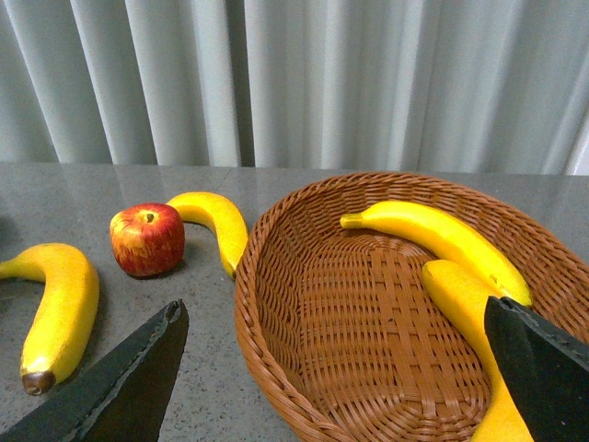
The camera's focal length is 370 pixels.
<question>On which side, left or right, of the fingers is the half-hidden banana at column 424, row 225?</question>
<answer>Right.</answer>
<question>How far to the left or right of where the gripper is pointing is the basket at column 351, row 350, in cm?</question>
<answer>Right by 3.3 centimetres.</answer>
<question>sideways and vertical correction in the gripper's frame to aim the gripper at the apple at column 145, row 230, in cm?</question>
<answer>Left by 14.8 centimetres / down by 10.5 centimetres.</answer>
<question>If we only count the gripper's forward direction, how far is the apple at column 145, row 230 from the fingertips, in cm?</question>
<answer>21.6 centimetres.</answer>
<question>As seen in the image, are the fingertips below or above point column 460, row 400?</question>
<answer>Above.</answer>
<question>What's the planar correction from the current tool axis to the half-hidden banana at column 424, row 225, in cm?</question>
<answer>Right by 12.2 centimetres / down by 11.5 centimetres.</answer>
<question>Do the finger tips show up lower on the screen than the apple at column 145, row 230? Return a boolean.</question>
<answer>True.</answer>
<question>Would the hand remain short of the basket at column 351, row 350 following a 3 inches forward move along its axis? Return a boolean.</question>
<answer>True</answer>
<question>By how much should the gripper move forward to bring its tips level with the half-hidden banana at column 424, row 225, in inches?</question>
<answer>9.6 inches.</answer>
